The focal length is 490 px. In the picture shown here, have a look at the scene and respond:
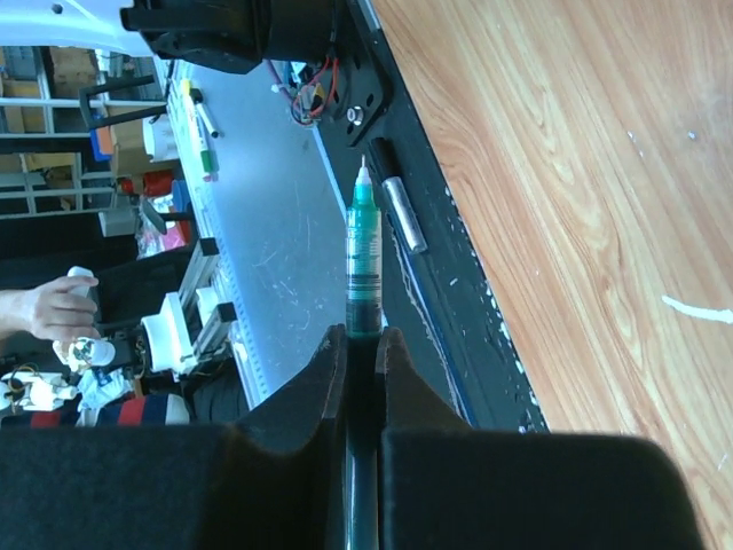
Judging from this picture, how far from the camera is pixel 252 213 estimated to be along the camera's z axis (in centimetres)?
62.7

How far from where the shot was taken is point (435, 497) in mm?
31

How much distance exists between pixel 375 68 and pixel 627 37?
18.9 centimetres

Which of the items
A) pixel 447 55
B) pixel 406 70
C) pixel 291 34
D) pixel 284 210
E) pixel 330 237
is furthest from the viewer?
pixel 284 210

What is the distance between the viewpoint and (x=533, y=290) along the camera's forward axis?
27.5 centimetres

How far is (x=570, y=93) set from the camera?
23.6 cm

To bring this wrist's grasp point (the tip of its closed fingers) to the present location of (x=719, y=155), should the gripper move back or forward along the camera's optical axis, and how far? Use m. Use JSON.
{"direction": "forward", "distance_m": 0.036}

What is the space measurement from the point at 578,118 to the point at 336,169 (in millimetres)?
239

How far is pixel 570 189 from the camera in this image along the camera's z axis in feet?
0.801

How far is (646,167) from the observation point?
0.210 meters

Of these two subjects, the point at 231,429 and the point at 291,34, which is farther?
the point at 291,34

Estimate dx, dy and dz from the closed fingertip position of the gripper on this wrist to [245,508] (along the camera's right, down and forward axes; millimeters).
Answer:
(-11, 0, -109)

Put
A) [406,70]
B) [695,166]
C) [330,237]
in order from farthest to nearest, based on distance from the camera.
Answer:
[330,237]
[406,70]
[695,166]

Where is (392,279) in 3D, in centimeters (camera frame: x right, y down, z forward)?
(2.1, 0.3, 38.6)

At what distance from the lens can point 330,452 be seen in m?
0.064

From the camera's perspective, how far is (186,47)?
32.4cm

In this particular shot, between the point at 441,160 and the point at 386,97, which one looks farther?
the point at 386,97

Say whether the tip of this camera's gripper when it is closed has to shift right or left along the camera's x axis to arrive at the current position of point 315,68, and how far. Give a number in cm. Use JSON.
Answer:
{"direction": "left", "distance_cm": 4.4}

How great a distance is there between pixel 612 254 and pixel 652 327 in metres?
0.038

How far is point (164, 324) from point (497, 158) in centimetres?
84.9

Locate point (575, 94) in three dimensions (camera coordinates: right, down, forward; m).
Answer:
(0.102, -0.088, 0.233)

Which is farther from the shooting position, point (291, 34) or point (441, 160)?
point (291, 34)

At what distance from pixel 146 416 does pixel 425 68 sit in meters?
1.004

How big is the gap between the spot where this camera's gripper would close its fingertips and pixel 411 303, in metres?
0.224

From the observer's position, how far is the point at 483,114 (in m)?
0.285

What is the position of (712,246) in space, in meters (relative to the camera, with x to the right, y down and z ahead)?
(0.141, -0.011, 0.192)

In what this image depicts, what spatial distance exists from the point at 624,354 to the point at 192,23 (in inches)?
12.43
